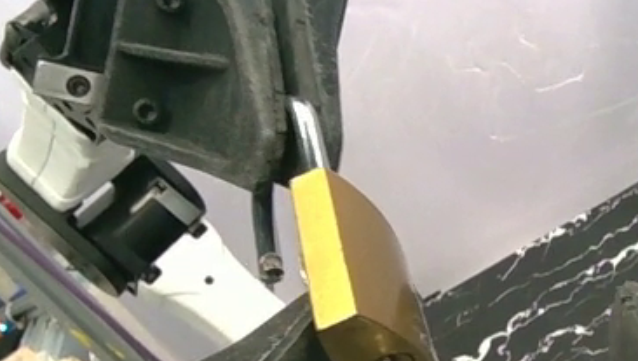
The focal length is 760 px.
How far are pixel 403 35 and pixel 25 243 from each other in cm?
41.4

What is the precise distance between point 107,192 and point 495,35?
1.411ft

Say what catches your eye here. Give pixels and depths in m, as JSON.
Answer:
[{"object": "small brass padlock", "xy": [358, 276], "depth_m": 0.121}]

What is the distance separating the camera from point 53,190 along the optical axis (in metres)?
0.519

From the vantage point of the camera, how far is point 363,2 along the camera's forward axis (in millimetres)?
760

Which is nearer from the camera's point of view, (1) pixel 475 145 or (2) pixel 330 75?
(2) pixel 330 75

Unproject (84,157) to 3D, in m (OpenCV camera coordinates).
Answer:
(-0.131, -0.013, 0.477)

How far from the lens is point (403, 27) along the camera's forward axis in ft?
2.542

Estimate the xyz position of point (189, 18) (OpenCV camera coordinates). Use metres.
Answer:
(-0.032, -0.042, 0.208)

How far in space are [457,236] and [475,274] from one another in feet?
0.167

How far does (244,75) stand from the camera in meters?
0.161

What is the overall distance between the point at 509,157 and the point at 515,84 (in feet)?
0.293

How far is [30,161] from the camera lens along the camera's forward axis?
51.4cm

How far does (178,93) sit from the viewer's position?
20.6 centimetres

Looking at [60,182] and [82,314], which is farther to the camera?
[82,314]

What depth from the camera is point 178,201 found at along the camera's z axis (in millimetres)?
574

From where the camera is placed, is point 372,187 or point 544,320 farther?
point 372,187

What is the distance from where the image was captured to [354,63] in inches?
31.05
